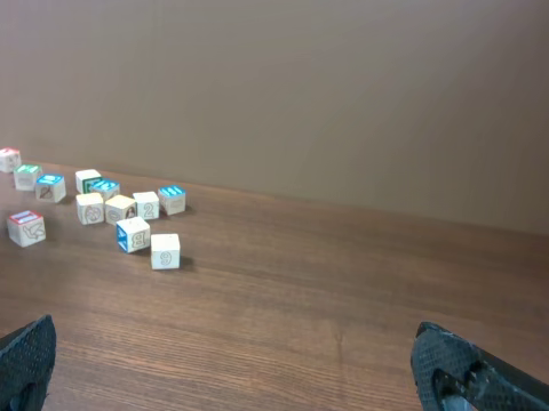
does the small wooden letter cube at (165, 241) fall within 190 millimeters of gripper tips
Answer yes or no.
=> no
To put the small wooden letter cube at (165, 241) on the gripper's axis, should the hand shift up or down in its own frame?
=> down
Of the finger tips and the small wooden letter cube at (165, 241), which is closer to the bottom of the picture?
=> the finger tips
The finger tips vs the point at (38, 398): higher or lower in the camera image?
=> higher
